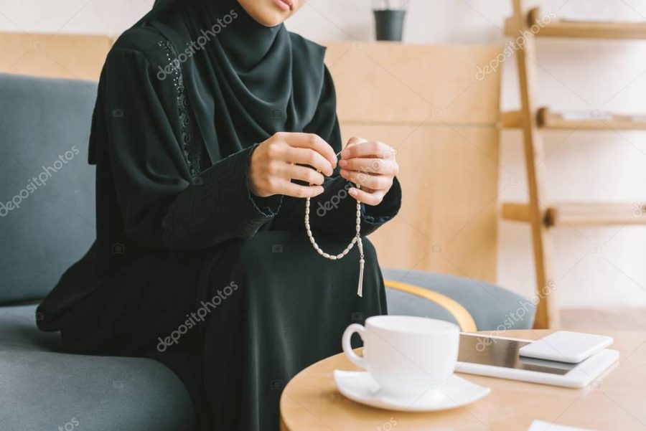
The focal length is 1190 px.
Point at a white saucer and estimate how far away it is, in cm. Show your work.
Pixel: (408, 402)
Edges: (336, 386), (486, 395)
Span in pixels = √((486 - 336)² + (395 - 386)²) = 150 px
True span ≈ 14.9 cm
Depth = focal length · true span / span in pixels = 1190 · 14.9 / 150 = 118.2 cm
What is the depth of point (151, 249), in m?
1.65
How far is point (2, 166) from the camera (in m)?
1.92
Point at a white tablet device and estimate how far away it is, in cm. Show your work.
Pixel: (527, 368)
Edges: (459, 353), (606, 369)
Span in pixels = √((606 - 459)² + (369 - 353)²) = 148 px
True span ≈ 16.2 cm
Depth = focal length · true span / span in pixels = 1190 · 16.2 / 148 = 130.3 cm
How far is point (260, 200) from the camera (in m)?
1.51
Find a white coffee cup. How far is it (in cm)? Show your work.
Pixel: (405, 351)
Edges: (342, 343), (456, 358)
Span in pixels = √((456 - 342)² + (358 - 343)²) = 115 px
True span ≈ 11.5 cm
Depth = focal length · true span / span in pixels = 1190 · 11.5 / 115 = 119.0 cm
